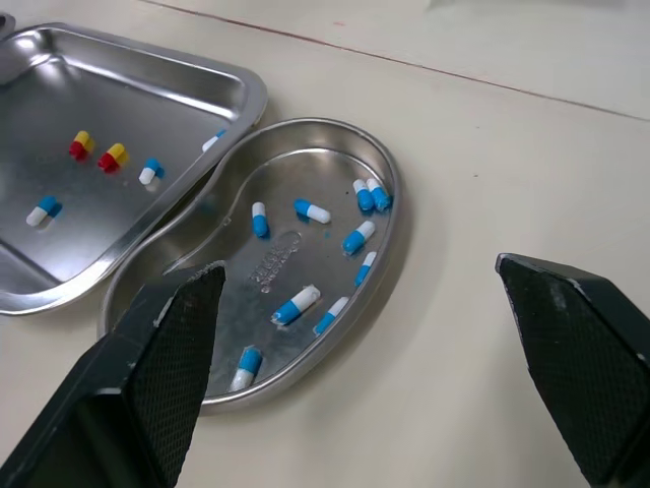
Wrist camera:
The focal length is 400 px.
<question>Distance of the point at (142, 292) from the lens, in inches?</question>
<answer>about 2.9 inches</answer>
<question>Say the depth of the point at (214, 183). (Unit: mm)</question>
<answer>about 228 millimetres</answer>
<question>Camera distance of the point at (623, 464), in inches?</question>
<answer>about 2.4 inches</answer>
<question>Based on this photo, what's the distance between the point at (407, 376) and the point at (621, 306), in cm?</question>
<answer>about 11.0 centimetres</answer>
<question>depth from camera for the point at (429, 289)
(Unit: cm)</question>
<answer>about 18.8 centimetres</answer>
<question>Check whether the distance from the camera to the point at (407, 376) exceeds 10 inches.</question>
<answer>no</answer>
